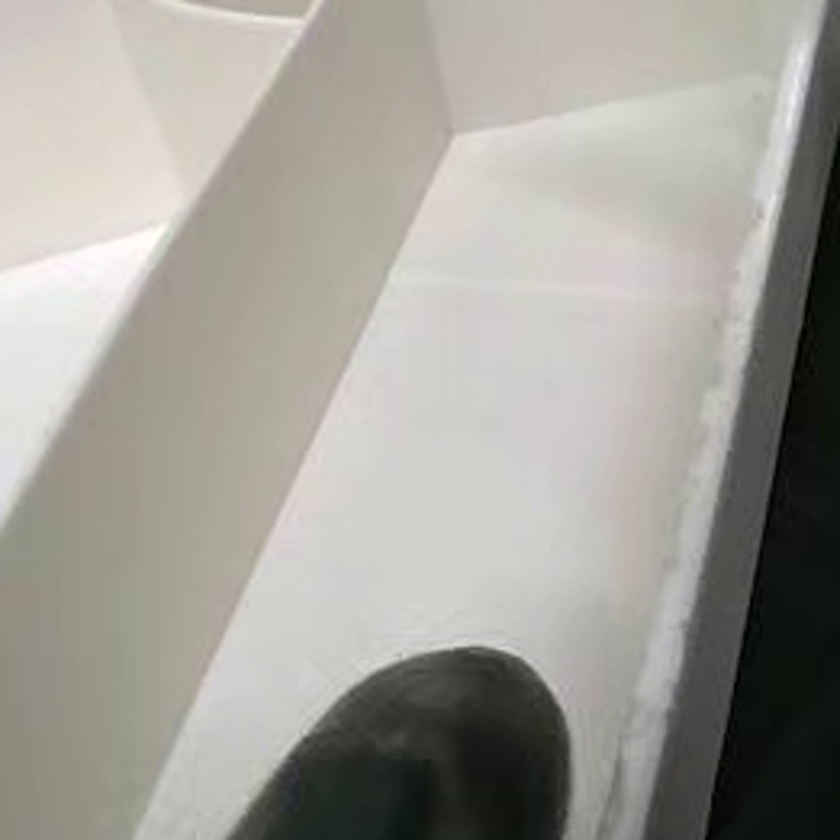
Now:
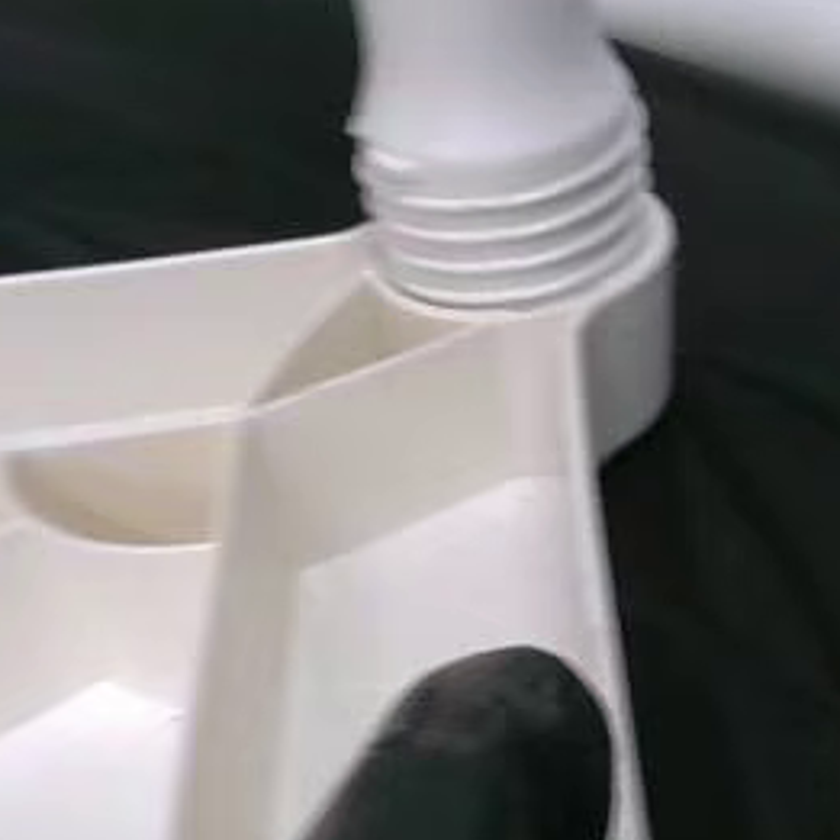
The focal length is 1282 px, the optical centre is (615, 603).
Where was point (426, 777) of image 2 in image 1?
on the gripper
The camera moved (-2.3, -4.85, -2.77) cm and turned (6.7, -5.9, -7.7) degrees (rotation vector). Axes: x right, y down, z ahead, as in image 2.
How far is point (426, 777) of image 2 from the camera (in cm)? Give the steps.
In image 1: it moves with the camera, so can't triangulate
Depth ≈ 7.6 cm
